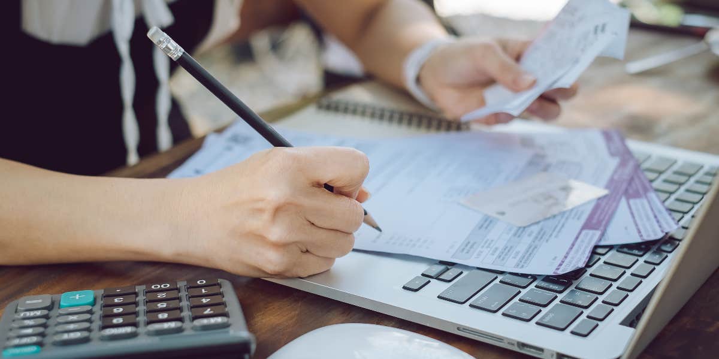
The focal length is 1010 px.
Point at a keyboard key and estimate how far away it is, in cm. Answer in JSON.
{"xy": [467, 286], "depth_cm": 50.4}
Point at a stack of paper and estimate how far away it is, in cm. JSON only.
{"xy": [475, 168], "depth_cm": 64.6}
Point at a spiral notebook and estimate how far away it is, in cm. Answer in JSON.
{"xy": [369, 114], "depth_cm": 75.3}
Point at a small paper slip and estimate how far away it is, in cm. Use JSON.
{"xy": [533, 198], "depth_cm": 59.9}
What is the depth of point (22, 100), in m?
0.705
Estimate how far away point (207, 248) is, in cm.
52.0
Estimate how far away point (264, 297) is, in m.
0.515
